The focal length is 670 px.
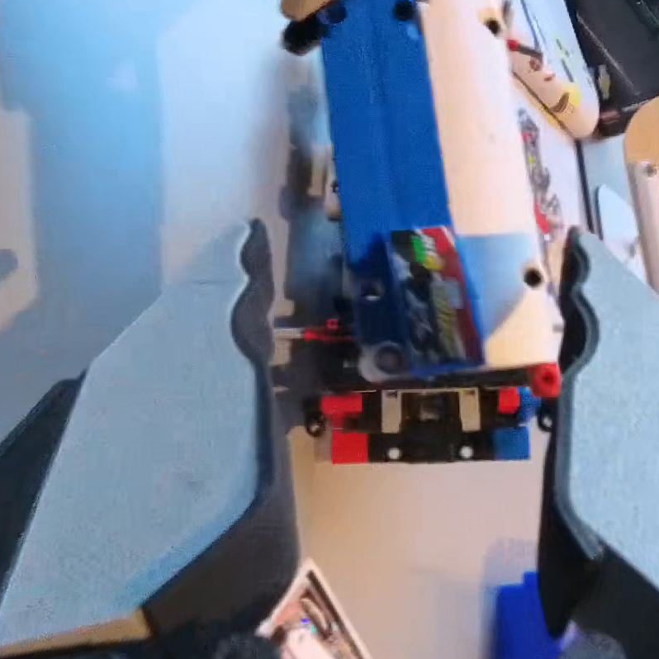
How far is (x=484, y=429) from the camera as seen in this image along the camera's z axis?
26.4 centimetres

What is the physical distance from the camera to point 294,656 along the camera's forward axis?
28.2cm

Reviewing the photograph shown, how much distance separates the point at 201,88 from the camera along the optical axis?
296 mm

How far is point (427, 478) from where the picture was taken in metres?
0.37

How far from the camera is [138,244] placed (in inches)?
10.27

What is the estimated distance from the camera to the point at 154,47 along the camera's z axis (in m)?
0.28

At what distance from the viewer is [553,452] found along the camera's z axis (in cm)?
8.0

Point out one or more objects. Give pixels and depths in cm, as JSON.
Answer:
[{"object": "blue panel", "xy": [384, 137], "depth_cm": 14.5}]

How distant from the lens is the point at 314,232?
1.094 ft
